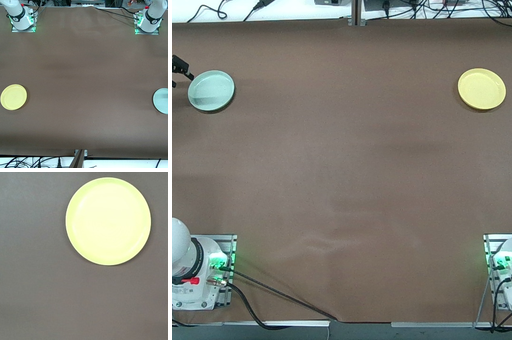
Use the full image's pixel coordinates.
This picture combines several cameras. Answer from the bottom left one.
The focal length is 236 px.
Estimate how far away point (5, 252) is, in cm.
55.0
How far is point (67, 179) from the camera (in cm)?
51.2
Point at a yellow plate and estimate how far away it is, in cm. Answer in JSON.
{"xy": [108, 221], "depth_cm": 52.3}
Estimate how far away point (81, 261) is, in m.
0.550
